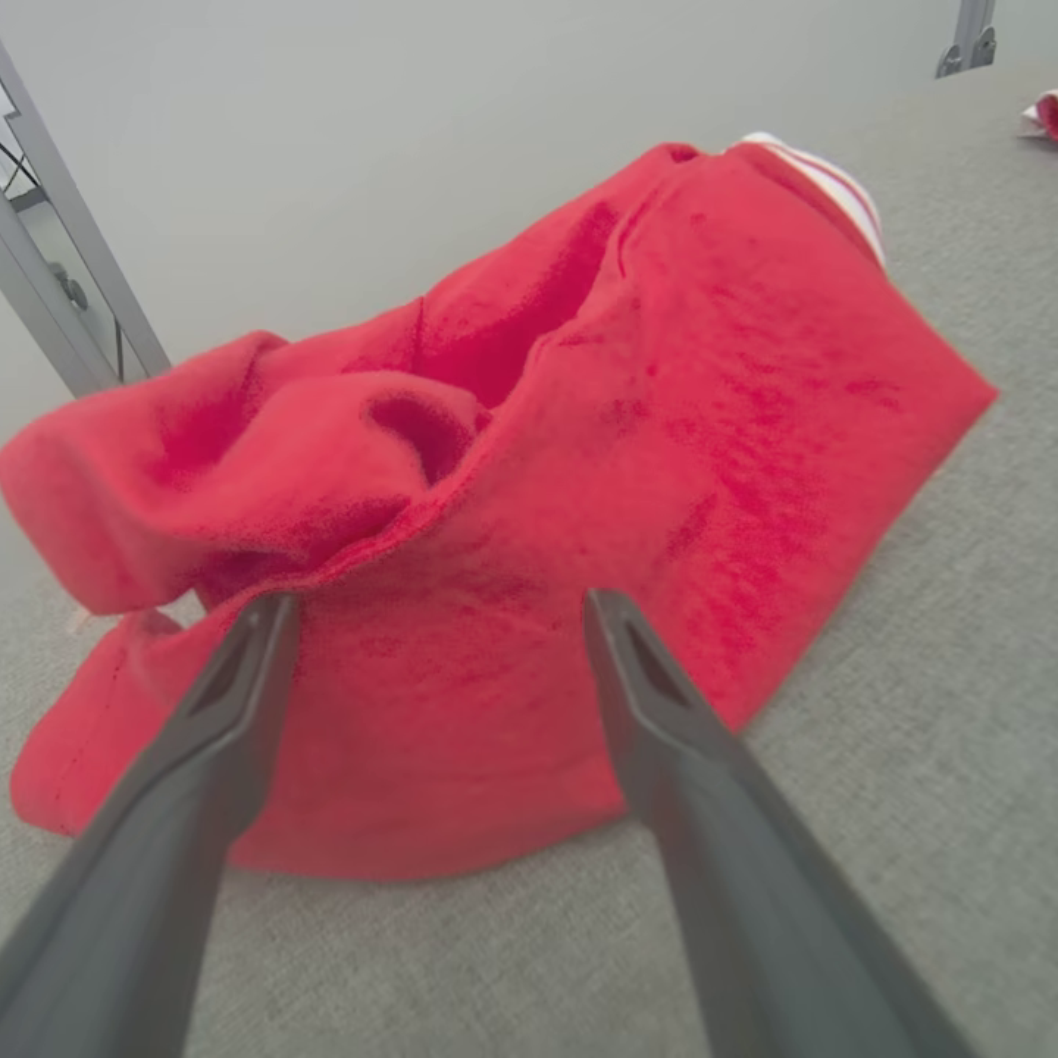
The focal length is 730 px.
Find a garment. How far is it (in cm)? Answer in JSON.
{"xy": [651, 416], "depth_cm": 13.4}
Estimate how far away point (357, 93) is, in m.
0.511
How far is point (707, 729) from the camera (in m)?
0.076
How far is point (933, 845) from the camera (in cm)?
12.8
